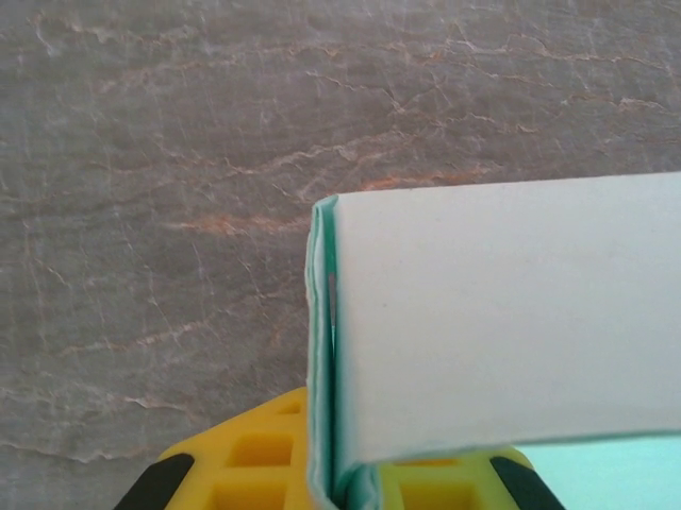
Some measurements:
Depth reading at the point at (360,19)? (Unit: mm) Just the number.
265
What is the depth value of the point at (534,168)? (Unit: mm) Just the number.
257
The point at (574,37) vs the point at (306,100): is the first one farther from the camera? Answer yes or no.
yes
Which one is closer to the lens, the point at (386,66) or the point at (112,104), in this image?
point at (112,104)
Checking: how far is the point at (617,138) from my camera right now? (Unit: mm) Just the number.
282
